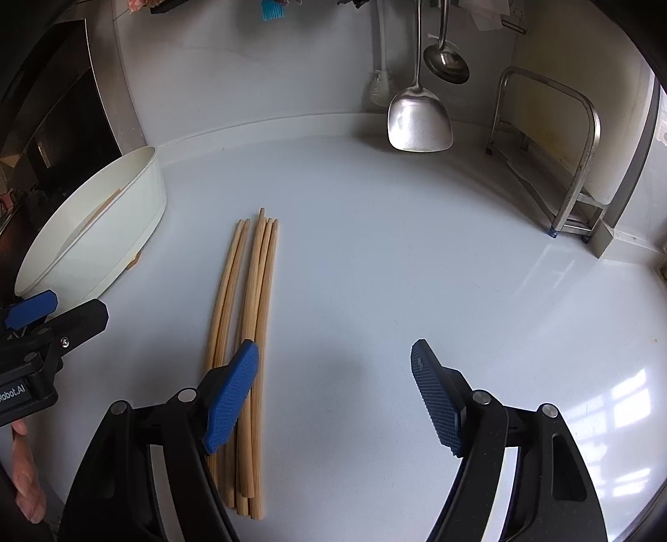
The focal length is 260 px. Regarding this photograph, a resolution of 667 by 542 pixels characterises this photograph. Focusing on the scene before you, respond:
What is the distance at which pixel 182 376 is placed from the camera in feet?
0.491

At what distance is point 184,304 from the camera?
0.187 m

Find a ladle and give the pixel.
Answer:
(446, 63)

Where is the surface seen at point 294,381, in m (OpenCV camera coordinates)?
(-0.024, 0.059, 0.147)

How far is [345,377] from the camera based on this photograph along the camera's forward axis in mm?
148

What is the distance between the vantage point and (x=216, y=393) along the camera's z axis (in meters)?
0.076

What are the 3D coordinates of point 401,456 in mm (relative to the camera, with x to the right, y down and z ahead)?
(37, 95, 116)

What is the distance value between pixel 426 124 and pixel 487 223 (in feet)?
0.538

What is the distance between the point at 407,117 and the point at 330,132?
0.476 ft

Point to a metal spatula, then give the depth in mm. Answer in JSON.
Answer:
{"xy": [419, 121], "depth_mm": 279}

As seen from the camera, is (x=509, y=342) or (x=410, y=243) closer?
(x=509, y=342)

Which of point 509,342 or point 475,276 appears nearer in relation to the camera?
point 509,342

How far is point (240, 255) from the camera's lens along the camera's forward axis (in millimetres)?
212

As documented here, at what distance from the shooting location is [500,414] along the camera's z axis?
2.40 inches

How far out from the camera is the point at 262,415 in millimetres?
135

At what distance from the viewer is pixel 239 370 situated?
0.093 m

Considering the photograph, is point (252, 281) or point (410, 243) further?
point (410, 243)

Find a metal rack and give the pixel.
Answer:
(580, 167)

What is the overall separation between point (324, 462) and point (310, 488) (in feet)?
0.058

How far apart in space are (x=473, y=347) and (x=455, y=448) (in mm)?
105
